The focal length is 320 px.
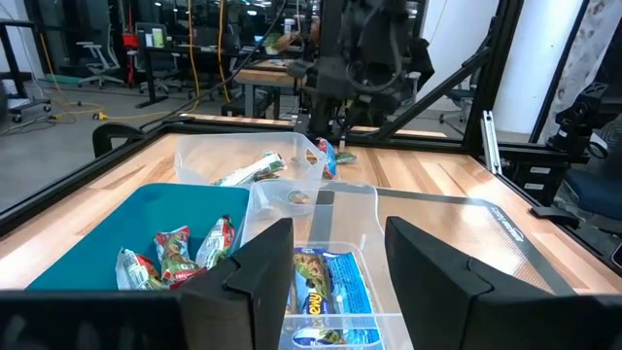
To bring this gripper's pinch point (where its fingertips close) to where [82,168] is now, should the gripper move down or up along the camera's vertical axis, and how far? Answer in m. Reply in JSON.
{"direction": "up", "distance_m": 0.035}

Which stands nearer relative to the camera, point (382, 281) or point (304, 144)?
point (382, 281)

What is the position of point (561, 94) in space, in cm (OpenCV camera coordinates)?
(225.7, -75.9, 283.5)

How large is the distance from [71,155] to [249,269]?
122.56 inches

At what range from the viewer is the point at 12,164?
2.268 m

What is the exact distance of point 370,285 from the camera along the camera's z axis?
33.2 cm

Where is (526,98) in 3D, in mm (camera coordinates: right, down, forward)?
(2277, -851, 3336)

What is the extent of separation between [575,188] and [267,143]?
5.970 feet

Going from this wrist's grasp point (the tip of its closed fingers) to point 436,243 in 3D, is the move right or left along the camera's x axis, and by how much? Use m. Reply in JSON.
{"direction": "right", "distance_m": 0.022}

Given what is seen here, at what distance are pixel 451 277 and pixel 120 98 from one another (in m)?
4.589

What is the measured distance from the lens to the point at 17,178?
6.863ft

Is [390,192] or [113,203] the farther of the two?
[390,192]

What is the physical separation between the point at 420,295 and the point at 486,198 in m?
0.534

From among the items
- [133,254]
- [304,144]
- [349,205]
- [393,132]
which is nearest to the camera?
[133,254]

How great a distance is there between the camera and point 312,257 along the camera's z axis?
0.332 metres

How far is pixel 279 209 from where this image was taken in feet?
1.208

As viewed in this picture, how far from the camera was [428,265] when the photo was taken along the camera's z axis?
0.075 meters

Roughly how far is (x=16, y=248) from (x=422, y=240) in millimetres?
444

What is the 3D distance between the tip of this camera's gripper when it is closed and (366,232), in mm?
278

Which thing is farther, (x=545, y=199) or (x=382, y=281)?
(x=545, y=199)

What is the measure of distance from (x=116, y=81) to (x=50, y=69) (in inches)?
28.11

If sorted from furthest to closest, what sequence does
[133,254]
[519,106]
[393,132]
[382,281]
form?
[519,106] → [393,132] → [382,281] → [133,254]

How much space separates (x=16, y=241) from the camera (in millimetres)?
353

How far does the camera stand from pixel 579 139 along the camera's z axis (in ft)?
2.378

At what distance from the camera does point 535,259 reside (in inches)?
15.50

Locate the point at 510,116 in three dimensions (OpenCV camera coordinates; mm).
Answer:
(2244, -705, 3552)

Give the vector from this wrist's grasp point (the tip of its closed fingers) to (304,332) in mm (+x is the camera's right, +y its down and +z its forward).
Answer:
(-17, 102, 135)
